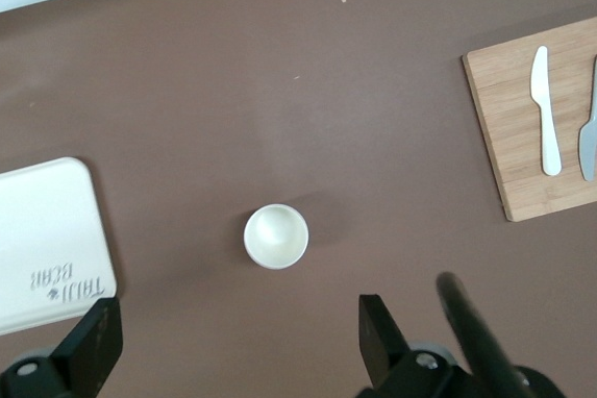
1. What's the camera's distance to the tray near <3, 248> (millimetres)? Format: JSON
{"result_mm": 579}
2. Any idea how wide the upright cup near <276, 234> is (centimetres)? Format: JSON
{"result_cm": 7.9}
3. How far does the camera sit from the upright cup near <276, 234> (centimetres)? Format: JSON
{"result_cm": 49.8}
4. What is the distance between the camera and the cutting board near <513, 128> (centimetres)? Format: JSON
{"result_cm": 54.1}
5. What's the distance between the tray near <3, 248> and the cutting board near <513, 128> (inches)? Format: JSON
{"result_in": 29.0}
